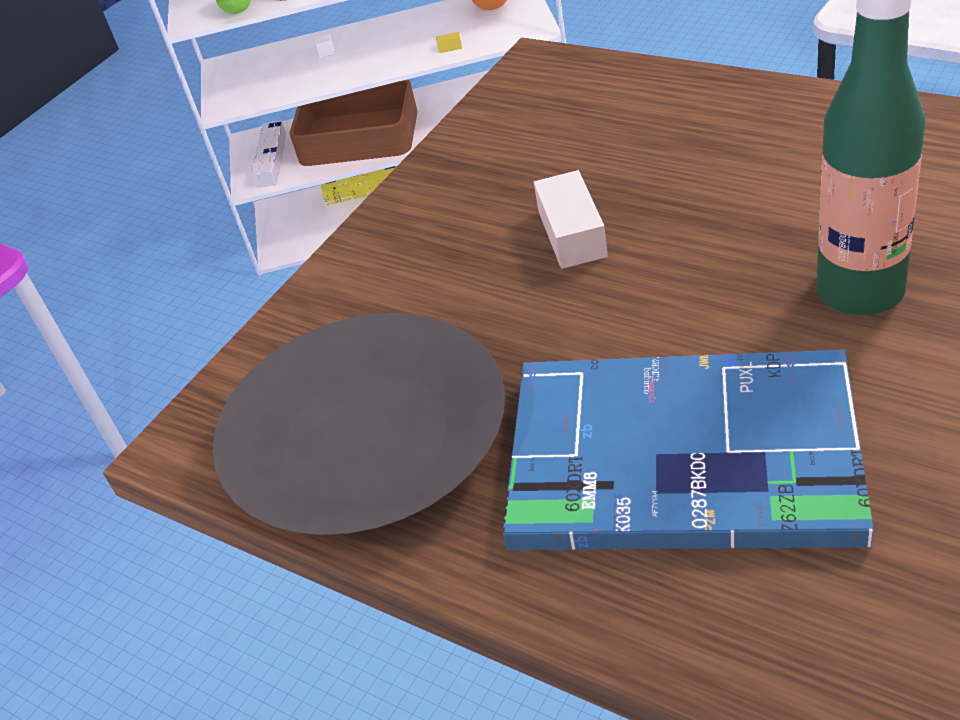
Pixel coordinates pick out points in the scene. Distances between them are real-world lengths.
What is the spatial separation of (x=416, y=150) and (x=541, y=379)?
1.118 ft

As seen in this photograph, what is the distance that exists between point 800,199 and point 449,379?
31.6 cm

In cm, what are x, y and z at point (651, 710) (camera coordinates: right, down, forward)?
(9.1, 18.7, 60.8)

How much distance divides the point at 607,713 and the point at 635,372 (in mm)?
921

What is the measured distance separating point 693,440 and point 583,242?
21.3 centimetres

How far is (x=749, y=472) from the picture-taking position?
68.2 cm

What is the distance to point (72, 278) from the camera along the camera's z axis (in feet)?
8.16

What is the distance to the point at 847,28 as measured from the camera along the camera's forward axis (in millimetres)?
1817

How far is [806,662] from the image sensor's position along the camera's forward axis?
606 millimetres

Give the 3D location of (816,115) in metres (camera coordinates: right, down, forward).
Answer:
(0.283, -0.206, 0.959)

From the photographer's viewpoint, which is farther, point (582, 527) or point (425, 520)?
point (425, 520)

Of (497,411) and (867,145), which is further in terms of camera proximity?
(497,411)

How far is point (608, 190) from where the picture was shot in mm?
933

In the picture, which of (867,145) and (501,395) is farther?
(501,395)

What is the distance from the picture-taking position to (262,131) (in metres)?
2.36

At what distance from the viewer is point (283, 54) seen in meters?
2.28

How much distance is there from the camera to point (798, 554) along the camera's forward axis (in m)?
0.66
